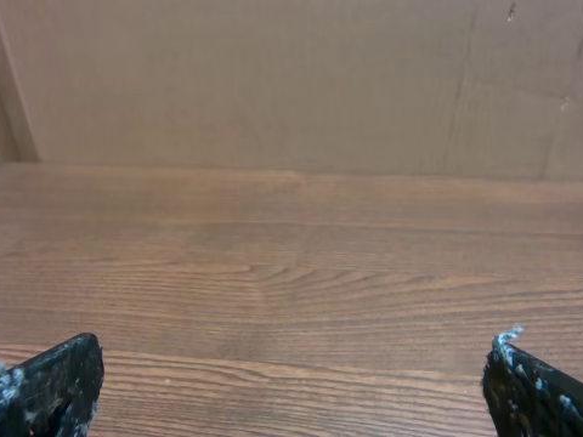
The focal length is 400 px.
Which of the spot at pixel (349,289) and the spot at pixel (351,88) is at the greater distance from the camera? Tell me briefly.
The spot at pixel (351,88) is the more distant one.

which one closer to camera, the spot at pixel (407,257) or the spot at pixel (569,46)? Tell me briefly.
The spot at pixel (407,257), by the look of it.

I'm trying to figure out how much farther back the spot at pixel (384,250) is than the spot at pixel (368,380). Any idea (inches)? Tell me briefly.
It's 5.6 inches deeper.

